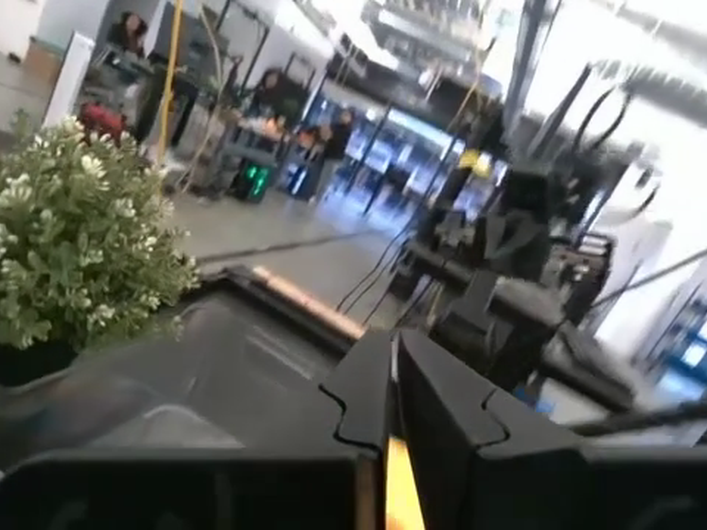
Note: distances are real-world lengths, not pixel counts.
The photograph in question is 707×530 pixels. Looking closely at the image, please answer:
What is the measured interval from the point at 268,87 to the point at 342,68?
853 mm

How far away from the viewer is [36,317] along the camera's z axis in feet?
0.906

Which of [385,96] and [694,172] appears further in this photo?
[385,96]

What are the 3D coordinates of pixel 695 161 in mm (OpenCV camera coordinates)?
(2999, -910, 4153)

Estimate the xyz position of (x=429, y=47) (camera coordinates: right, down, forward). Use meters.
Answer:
(0.813, -2.335, 5.124)

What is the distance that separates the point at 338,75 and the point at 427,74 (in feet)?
3.251

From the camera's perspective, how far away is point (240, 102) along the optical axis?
5.022 meters

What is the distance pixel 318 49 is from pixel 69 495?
570.3cm

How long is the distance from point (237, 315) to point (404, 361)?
2.124ft

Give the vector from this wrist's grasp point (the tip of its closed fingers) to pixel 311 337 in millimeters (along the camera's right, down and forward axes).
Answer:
(-76, 95, 644)

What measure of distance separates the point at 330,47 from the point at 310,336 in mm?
5142

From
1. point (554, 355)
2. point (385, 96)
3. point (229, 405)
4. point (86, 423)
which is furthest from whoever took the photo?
point (385, 96)

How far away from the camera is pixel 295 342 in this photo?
72.6 centimetres

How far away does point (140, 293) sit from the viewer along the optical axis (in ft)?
1.076

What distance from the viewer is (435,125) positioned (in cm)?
522.9

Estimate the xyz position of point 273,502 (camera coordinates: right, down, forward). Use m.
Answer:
(-0.006, 0.018, 0.036)

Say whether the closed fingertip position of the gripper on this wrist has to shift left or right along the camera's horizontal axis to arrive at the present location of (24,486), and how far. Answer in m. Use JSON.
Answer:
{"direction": "left", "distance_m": 0.034}

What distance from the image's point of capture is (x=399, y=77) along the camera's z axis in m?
5.223

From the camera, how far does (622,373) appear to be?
4.041ft

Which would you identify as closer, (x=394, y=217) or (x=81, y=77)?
(x=81, y=77)

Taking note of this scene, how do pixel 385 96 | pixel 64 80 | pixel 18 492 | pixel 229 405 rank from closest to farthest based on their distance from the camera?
1. pixel 18 492
2. pixel 229 405
3. pixel 64 80
4. pixel 385 96

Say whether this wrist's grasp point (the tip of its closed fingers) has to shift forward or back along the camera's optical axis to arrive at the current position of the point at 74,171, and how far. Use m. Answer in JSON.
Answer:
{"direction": "forward", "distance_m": 0.197}

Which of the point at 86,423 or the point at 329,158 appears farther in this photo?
the point at 329,158

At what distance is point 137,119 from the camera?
4.605 m

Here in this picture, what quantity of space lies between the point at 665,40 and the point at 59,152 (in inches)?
192.96

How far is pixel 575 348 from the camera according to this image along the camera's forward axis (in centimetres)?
126.4

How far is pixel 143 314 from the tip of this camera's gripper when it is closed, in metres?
0.273
